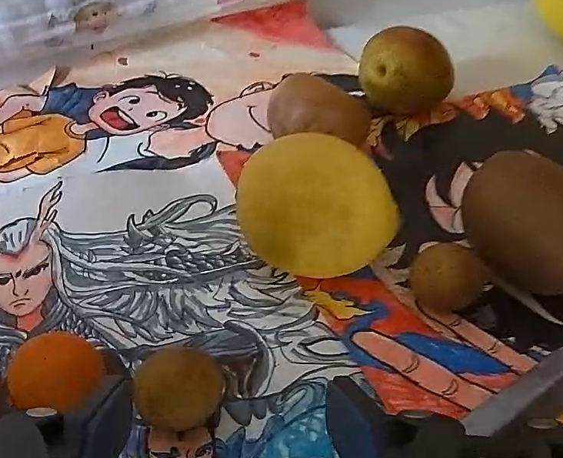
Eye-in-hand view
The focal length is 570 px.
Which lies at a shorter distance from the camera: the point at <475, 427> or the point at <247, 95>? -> point at <475, 427>
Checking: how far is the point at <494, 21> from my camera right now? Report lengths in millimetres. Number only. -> 448
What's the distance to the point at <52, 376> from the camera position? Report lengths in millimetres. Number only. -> 165
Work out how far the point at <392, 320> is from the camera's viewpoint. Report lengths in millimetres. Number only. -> 212
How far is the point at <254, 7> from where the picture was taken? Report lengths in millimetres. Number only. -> 409
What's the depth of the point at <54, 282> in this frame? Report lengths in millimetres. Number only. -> 217
